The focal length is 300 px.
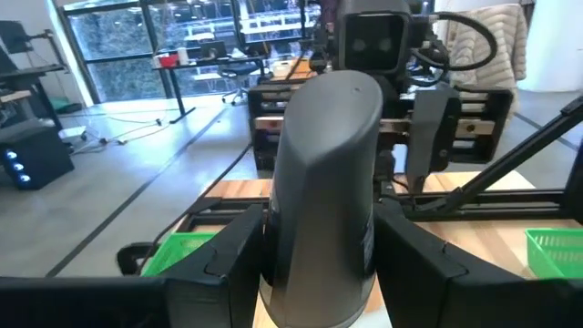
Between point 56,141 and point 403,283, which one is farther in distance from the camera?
point 56,141

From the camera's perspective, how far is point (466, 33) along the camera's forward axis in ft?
7.827

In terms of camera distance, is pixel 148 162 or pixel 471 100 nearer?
pixel 471 100

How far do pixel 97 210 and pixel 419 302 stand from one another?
2882 millimetres

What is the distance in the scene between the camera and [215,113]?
14.958ft

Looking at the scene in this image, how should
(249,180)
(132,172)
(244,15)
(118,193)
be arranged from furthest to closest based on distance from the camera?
(244,15) → (132,172) → (118,193) → (249,180)

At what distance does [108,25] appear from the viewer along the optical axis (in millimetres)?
4271

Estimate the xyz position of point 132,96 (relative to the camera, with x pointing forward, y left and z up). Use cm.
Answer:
(478.3, 262.6, 115.6)

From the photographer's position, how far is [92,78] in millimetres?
4687

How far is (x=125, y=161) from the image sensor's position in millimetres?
3246

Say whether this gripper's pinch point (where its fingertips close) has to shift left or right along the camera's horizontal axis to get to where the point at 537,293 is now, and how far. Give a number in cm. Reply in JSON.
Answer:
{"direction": "right", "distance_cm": 2.4}

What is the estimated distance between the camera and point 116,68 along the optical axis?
4.586 meters

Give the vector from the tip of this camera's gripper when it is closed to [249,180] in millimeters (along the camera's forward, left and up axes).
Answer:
(668, 126, -18)

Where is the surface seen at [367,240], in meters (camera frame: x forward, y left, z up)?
(0.085, -0.021, -0.021)

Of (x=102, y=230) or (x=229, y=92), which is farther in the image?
(x=229, y=92)

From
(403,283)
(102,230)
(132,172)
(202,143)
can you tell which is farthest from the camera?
(202,143)

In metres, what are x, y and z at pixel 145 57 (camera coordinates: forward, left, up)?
(4.476, 2.264, 1.667)

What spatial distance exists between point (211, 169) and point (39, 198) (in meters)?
1.587

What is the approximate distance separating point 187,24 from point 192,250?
4.338 metres

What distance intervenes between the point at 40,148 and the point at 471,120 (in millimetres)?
3759

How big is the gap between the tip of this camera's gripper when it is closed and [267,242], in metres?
0.027

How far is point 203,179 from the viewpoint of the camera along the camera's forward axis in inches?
105.94

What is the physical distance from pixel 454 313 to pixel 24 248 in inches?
111.37

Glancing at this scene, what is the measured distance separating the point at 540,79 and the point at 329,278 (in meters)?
4.686

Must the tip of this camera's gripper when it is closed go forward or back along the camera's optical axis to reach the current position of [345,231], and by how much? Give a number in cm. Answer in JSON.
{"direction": "back", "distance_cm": 3.2}

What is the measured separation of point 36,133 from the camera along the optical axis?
112.21 inches

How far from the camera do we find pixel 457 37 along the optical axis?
2.452 m
